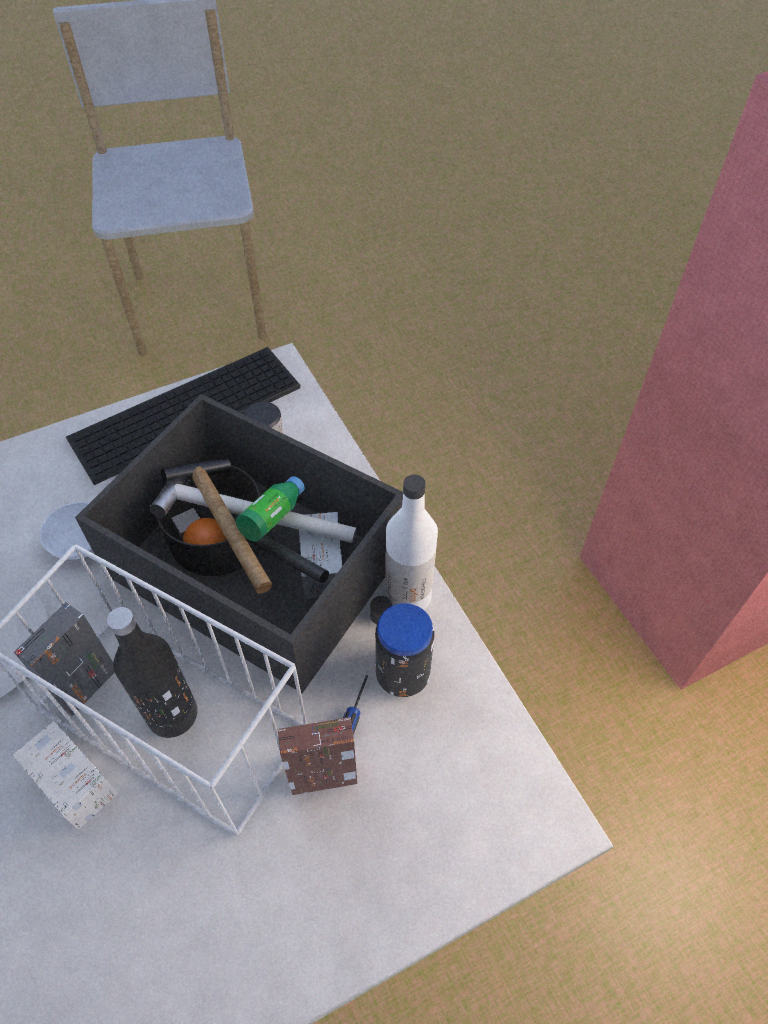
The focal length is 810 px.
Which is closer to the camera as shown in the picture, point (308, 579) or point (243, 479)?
point (308, 579)

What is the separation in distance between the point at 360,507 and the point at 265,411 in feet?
0.817

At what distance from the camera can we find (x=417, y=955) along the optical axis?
3.407 feet

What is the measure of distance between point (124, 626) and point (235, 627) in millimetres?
237

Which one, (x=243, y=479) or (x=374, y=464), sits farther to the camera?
(x=374, y=464)

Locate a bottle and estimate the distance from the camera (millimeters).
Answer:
[411,548], 1168 millimeters

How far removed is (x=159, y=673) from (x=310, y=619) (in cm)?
21.1

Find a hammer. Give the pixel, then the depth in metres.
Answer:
[220, 513], 1.267 metres

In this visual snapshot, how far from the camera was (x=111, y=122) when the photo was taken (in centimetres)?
338.0

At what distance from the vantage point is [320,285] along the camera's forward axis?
2.779 meters

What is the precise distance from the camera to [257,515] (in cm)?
121.7

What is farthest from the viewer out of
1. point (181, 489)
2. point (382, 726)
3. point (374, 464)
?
point (374, 464)

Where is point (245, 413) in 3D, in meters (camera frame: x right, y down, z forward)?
(-0.240, -0.171, 1.415)

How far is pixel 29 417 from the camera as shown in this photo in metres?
2.425

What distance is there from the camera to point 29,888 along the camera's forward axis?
42.65 inches

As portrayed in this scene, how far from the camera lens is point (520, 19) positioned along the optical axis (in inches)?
154.63

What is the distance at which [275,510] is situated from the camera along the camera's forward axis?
4.066 ft

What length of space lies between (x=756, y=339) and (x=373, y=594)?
74.2 centimetres

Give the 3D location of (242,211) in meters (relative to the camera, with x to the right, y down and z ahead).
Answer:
(-0.392, -0.832, 2.255)
